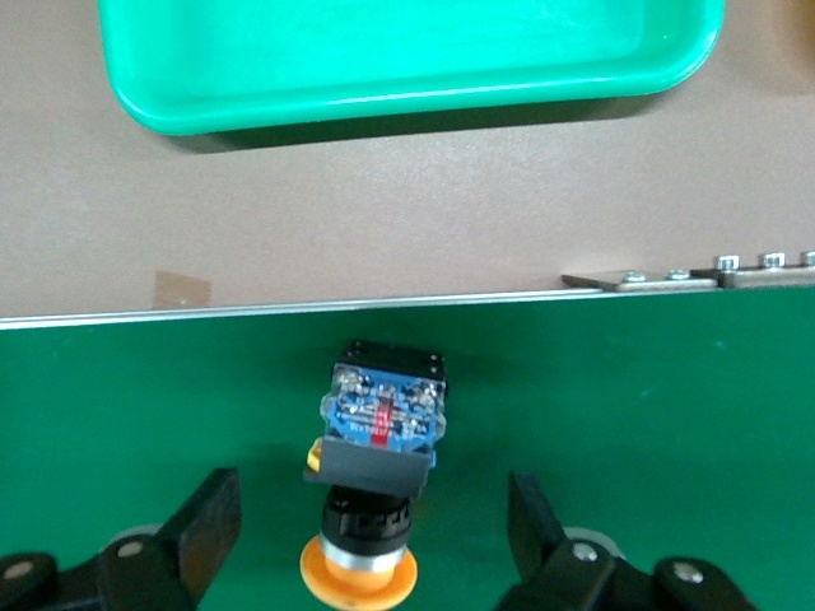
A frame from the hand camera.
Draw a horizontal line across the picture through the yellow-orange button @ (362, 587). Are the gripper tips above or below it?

above

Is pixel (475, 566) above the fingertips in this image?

no

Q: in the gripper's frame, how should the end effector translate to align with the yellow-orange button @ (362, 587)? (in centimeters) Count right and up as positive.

(-0.4, -2.2)

